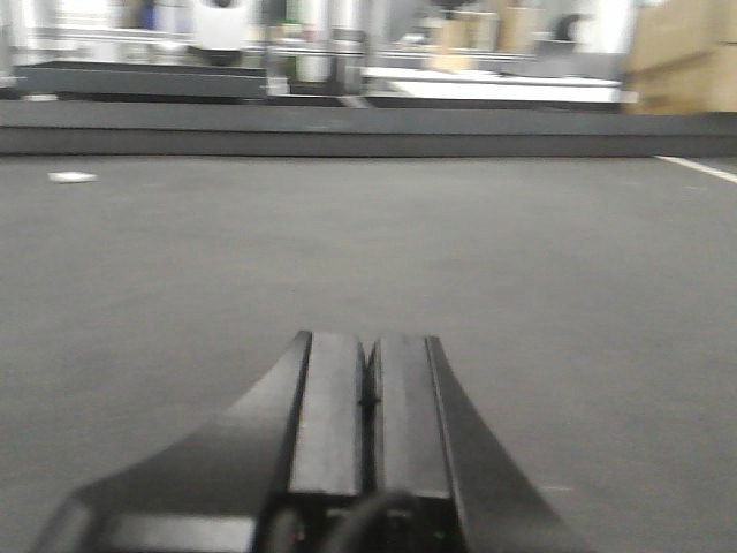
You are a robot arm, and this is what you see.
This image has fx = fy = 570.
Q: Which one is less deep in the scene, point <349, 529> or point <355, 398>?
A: point <349, 529>
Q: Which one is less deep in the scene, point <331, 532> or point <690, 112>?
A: point <331, 532>
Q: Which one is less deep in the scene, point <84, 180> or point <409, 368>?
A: point <409, 368>
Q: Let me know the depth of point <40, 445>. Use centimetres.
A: roughly 30.0 centimetres
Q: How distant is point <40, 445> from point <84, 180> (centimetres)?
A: roughly 56.6 centimetres
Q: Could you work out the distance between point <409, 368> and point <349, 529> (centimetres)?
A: roughly 3.6 centimetres
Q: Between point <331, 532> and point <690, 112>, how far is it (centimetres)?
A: roughly 130.5 centimetres
